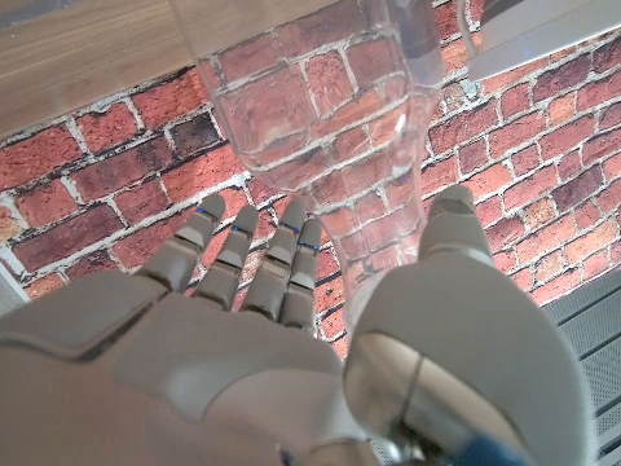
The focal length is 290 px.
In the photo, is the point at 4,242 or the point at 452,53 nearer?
the point at 4,242

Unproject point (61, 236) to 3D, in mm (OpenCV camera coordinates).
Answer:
(-460, 6, 505)

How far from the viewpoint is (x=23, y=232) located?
1.588 ft

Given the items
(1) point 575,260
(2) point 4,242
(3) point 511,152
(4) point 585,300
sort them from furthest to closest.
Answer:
(4) point 585,300, (1) point 575,260, (3) point 511,152, (2) point 4,242

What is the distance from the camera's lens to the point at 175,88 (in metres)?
0.53

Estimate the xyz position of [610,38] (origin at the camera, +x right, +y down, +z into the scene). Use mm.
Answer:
(714, -430, 747)

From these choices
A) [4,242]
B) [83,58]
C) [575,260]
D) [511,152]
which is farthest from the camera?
[575,260]

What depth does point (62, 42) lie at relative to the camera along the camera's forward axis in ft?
1.02

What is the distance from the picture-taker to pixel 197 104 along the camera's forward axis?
1.770 feet

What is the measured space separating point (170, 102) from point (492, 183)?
2.432ft

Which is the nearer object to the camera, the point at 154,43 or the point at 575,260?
the point at 154,43

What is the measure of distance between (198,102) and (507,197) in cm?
74.8

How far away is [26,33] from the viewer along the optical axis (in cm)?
27.3

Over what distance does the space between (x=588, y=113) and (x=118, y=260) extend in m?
1.16

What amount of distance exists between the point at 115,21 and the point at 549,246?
3.282 feet

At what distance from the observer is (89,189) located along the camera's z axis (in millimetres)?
510

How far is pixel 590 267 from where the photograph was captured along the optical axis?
0.83 metres

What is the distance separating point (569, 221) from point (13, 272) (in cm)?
126.2

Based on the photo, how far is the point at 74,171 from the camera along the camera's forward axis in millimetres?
497

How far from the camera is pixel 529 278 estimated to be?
791 millimetres

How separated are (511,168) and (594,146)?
0.27 m

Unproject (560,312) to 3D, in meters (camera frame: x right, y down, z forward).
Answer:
(1.403, 0.417, 1.689)

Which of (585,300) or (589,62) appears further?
(585,300)
